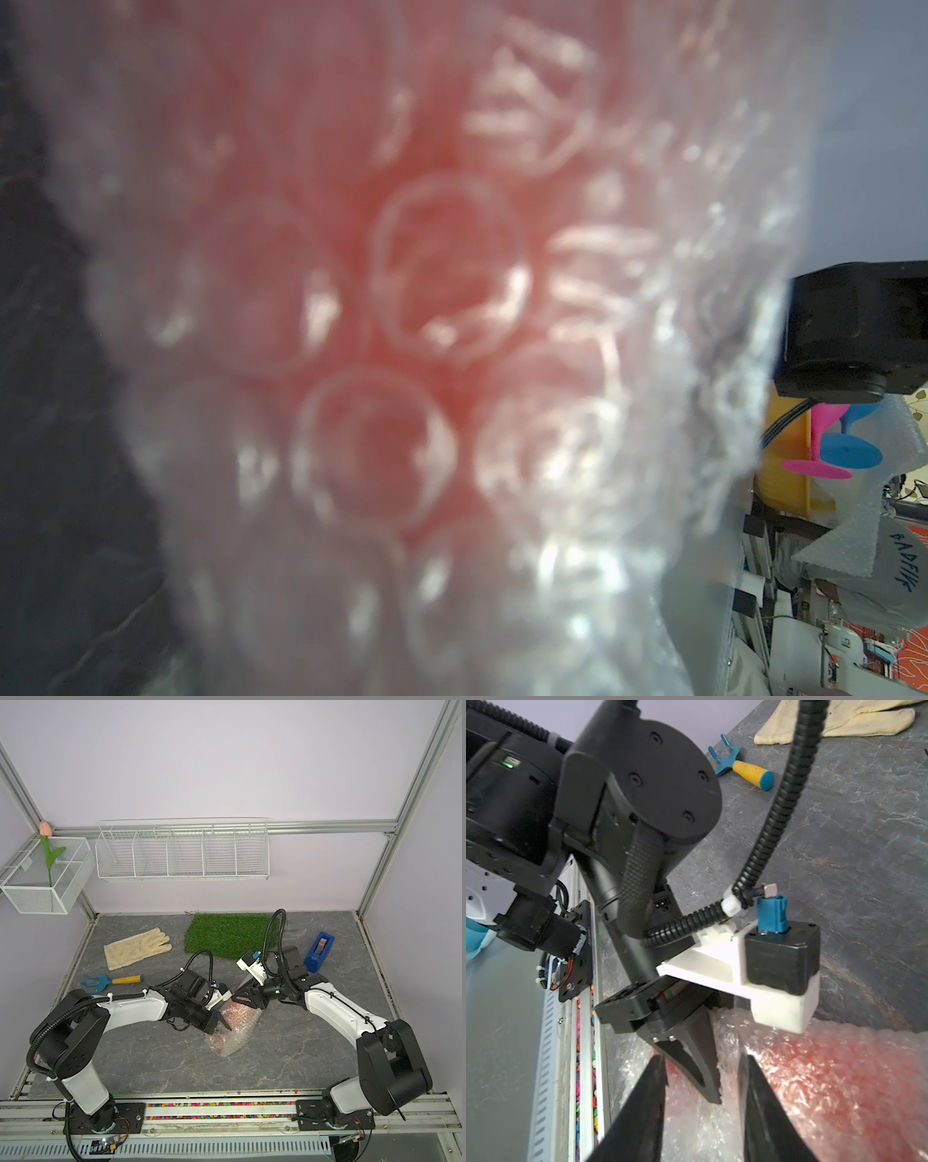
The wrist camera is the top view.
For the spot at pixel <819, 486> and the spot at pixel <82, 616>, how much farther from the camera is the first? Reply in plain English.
About 55.4 cm.

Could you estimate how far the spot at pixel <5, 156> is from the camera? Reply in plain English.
Around 6.2 cm.

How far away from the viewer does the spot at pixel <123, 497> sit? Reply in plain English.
Estimated at 7.6 cm.

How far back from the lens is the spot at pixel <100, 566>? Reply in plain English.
7.3 cm or so.

